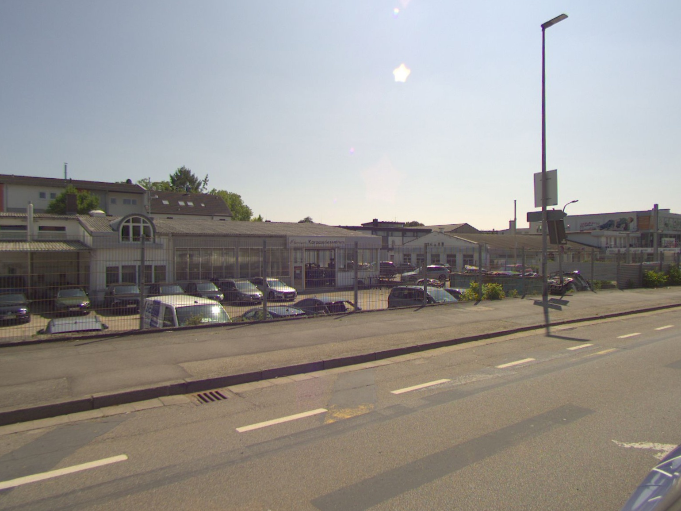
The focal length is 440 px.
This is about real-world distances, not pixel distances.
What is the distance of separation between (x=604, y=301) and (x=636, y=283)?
317 inches

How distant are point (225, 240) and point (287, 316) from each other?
988 inches

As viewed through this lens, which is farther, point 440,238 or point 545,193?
point 440,238

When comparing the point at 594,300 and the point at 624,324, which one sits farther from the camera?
the point at 594,300

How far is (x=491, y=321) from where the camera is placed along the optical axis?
10.1m

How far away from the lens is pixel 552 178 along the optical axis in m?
15.6

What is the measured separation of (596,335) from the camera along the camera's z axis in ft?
30.0

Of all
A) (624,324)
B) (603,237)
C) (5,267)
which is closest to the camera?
(624,324)

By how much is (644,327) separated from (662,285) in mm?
14644

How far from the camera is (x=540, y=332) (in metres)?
9.46

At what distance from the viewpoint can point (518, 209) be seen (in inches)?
1273

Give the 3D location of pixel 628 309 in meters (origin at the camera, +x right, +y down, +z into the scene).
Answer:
(8.18, 1.47, 13.06)

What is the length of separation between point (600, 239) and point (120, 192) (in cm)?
8106

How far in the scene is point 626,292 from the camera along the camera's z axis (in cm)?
1781

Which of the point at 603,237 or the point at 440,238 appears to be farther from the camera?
the point at 603,237

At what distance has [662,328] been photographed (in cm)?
1011

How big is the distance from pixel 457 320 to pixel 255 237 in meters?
26.8

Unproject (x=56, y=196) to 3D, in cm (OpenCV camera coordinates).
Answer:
(-3877, -775, 5763)

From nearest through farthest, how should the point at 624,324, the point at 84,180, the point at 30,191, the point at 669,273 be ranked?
the point at 624,324 → the point at 669,273 → the point at 30,191 → the point at 84,180

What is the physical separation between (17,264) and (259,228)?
1875 centimetres

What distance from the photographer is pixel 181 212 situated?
219ft

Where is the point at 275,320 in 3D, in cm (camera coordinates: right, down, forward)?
(-138, 134, 925)

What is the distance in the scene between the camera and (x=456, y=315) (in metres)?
10.5
